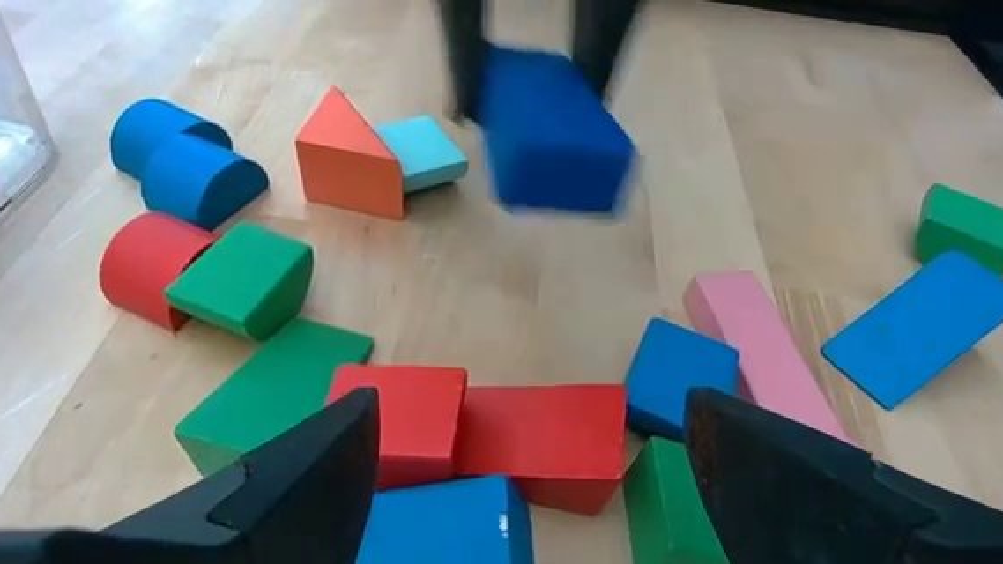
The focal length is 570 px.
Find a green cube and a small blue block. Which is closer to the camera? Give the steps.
Green cube: pixel (242, 289), depth ≈ 17.6 cm
Small blue block: pixel (906, 337), depth ≈ 20.3 cm
Compare the depths: 17.6 < 20.3
Closer: green cube
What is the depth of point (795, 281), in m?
0.231
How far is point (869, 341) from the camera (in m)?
0.206
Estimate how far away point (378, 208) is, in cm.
23.0
